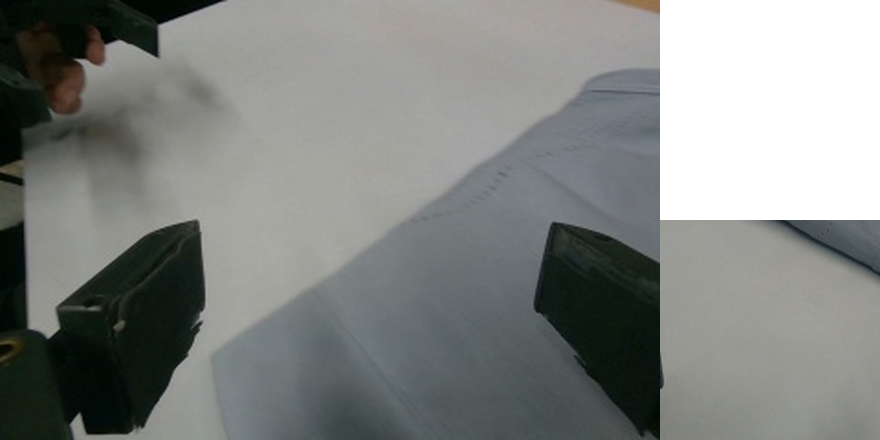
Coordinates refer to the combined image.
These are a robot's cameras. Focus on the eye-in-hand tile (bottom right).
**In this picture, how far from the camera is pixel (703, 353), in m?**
0.181 m

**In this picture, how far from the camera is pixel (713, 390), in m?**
0.165 m

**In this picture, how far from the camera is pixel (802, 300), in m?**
0.226 m

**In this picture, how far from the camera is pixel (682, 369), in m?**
0.172 m

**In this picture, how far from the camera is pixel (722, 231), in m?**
0.275 m

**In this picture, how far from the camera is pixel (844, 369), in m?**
0.186 m

